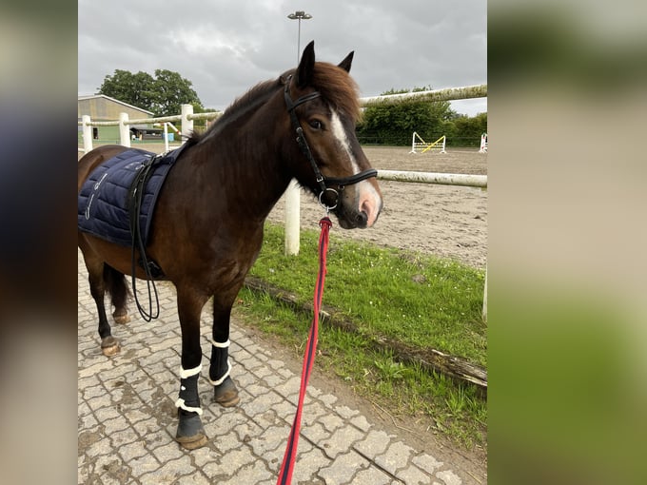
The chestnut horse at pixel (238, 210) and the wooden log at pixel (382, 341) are 1.28 m apart.
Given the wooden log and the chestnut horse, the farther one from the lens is the wooden log.
